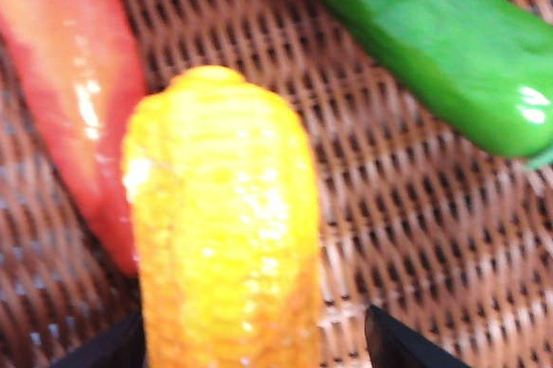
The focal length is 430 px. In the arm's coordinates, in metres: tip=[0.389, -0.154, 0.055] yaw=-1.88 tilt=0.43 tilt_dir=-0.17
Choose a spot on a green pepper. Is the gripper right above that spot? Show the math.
Green pepper: pixel (468, 51)
Going straight down, the gripper lands at: (261, 319)
Offset right in the image: about 0.054 m
Offset up in the image: about 0.070 m
Image right, in the arm's axes = (cos(yaw), sin(yaw)) = (cos(-1.88), sin(-1.88)) = (-0.304, -0.953)
Image up, in the arm's axes = (-sin(yaw), cos(yaw)) = (0.953, -0.304)
Move = offset right * image right + offset up * image up = 0.054 * (-0.304, -0.953) + 0.070 * (0.953, -0.304) = (0.050, -0.073) m
New position = tip + move = (0.389, -0.154) + (0.050, -0.073) = (0.439, -0.227) m
Length of the move = sqrt(0.050^2 + (-0.073)^2) = 0.088 m
Lined up (within 0.02 m)? 0.088 >= 0.02, so no
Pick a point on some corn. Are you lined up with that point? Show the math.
Corn: pixel (219, 177)
Going straight down, the gripper lands at: (261, 319)
Offset right in the image: about -0.006 m
Offset up in the image: about 0.036 m
Image right, in the arm's axes = (cos(yaw), sin(yaw)) = (cos(-1.88), sin(-1.88)) = (-0.304, -0.953)
Image up, in the arm's axes = (-sin(yaw), cos(yaw)) = (0.953, -0.304)
Move = offset right * image right + offset up * image up = -0.006 * (-0.304, -0.953) + 0.036 * (0.953, -0.304) = (0.036, -0.005) m
New position = tip + move = (0.389, -0.154) + (0.036, -0.005) = (0.425, -0.159) m
Length of the move = sqrt(0.036^2 + (-0.005)^2) = 0.036 m
Lined up (within 0.02 m)? 0.036 >= 0.02, so no
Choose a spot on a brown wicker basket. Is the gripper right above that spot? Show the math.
Brown wicker basket: pixel (438, 229)
Going straight down, the gripper lands at: (261, 319)
Offset right in the image: about 0.057 m
Offset up in the image: about 0.026 m
Image right, in the arm's axes = (cos(yaw), sin(yaw)) = (cos(-1.88), sin(-1.88)) = (-0.304, -0.953)
Image up, in the arm's axes = (-sin(yaw), cos(yaw)) = (0.953, -0.304)
Move = offset right * image right + offset up * image up = 0.057 * (-0.304, -0.953) + 0.026 * (0.953, -0.304) = (0.007, -0.062) m
New position = tip + move = (0.389, -0.154) + (0.007, -0.062) = (0.396, -0.216) m
Length of the move = sqrt(0.007^2 + (-0.062)^2) = 0.062 m
Lined up (within 0.02 m)? 0.062 >= 0.02, so no
